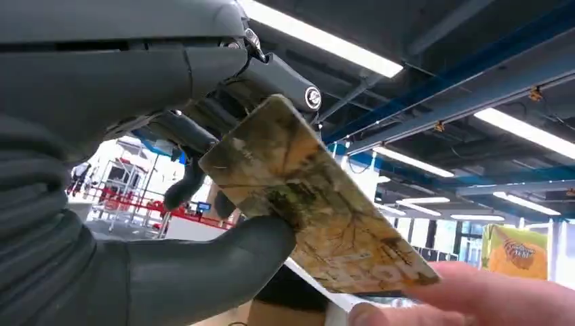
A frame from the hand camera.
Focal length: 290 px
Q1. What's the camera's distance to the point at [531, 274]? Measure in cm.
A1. 30.6 cm

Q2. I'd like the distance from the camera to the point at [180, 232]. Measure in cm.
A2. 136.1 cm

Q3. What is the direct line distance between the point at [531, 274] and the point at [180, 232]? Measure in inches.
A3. 52.3 in

